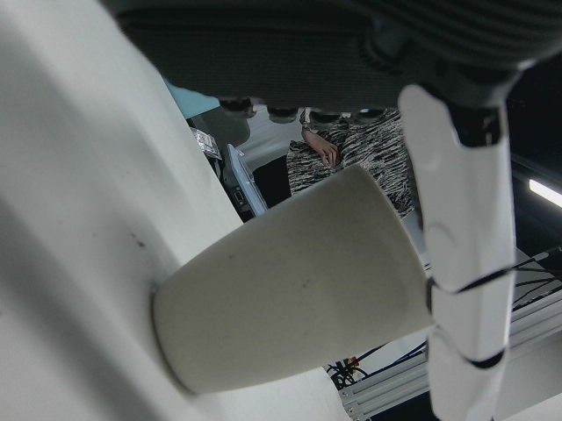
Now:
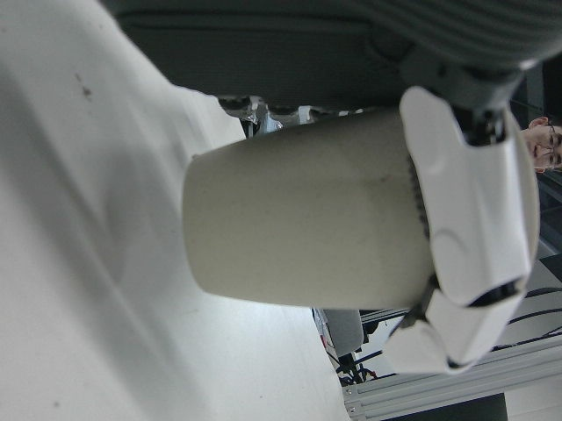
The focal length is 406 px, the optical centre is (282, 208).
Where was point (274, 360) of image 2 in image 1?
[291, 395]
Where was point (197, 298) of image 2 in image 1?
hidden
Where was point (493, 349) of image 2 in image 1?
hidden
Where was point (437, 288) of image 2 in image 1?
on the gripper
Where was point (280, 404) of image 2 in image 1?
out of view
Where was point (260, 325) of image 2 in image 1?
hidden
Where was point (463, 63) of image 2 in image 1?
on the gripper
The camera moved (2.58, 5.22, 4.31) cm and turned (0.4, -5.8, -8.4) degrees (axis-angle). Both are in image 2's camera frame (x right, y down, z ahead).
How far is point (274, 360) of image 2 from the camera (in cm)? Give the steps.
In image 1: (291, 395)
Lens distortion: small
Without the rotation = (291, 395) rotated by (-0.4, 5.8, 8.4) degrees = (304, 402)
Disparity in y = 402 - 360 = 42 px
Pixels from centre = 402 - 208 = 194 px
Depth = (focal length * move down - pixels from centre * move ahead) / disparity = (406 * 5.22 - 194 * 4.31) / 42 = (2119.32 - 836.14) / 42 = 1283.18 / 42 = 30.6 cm
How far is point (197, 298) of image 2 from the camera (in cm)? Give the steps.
In image 1: hidden, so can't triangulate
Depth: about 20.2 cm
